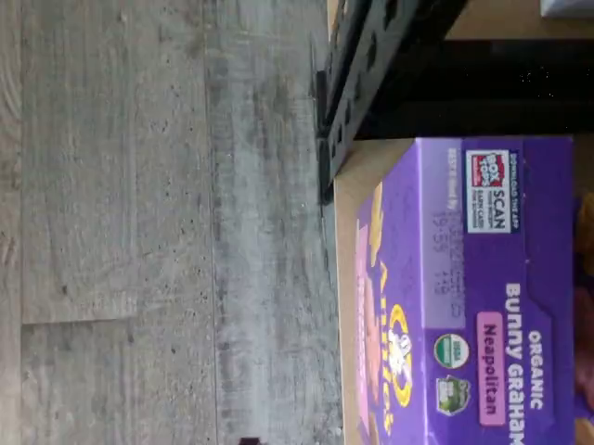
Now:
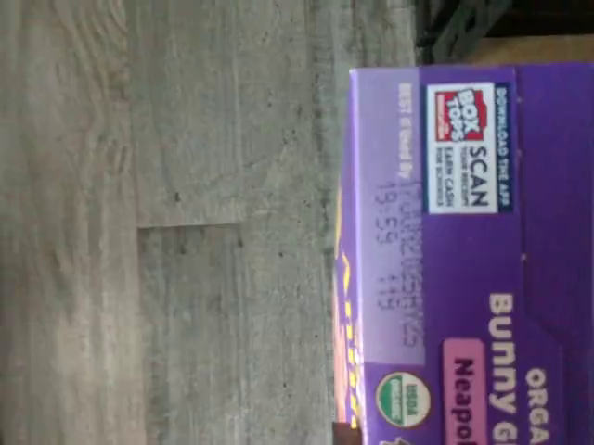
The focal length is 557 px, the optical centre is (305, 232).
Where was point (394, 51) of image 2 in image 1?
[296, 140]
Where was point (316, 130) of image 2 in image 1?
[215, 219]
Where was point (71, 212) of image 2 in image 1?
out of view
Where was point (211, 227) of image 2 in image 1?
[99, 322]
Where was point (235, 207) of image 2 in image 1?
[126, 300]
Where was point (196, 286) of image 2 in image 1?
[81, 385]
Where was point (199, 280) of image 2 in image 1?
[84, 379]
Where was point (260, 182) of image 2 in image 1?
[154, 273]
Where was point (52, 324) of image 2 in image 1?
out of view
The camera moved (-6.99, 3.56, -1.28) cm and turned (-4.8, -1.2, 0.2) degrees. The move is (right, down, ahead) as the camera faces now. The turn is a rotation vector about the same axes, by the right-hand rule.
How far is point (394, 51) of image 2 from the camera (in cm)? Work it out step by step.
Same point in image 1: (296, 140)
Lens distortion: small
Corrected for the turn = (296, 140) rotated by (4.8, 1.2, -0.2) degrees = (307, 91)
Disparity in x = 307 − 394 = -87 px
Pixels from centre = 307 − 305 = 2 px
Depth = (focal length × move right − pixels from centre × move ahead) / disparity = (557 × (-6.99) − 2 × (-1.28)) / (-87) = (-3893.43 − (-2.56)) / (-87) = -3890.87 / (-87) = 44.7 cm
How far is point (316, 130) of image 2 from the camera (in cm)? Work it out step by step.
Same point in image 1: (215, 219)
Lens distortion: small
Corrected for the turn = (215, 219) rotated by (4.8, 1.2, -0.2) degrees = (226, 173)
Disparity in x = 226 − 316 = -90 px
Pixels from centre = 226 − 305 = -79 px
Depth = (focal length × move right − pixels from centre × move ahead) / disparity = (557 × (-6.99) − (-79) × (-1.28)) / (-90) = (-3893.43 − 101.12) / (-90) = -3994.55 / (-90) = 44.4 cm
